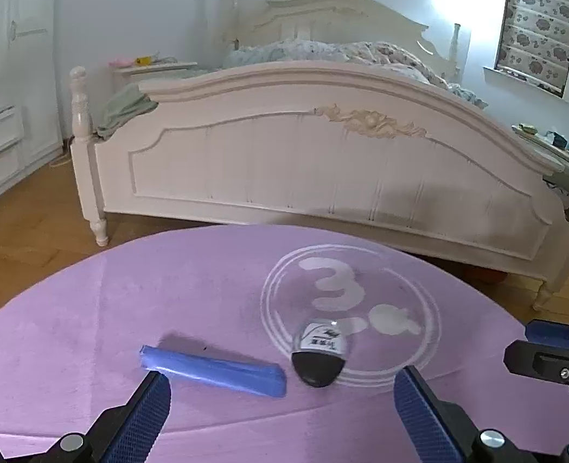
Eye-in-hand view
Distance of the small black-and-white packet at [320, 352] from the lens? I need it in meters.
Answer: About 0.211 m.
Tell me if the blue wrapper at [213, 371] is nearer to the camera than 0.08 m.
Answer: No.
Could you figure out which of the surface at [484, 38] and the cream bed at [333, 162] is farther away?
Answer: The surface at [484, 38].
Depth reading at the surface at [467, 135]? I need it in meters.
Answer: About 0.870 m.
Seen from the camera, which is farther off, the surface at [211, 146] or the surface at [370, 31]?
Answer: The surface at [370, 31].
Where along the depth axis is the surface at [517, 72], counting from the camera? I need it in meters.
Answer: About 2.087 m.
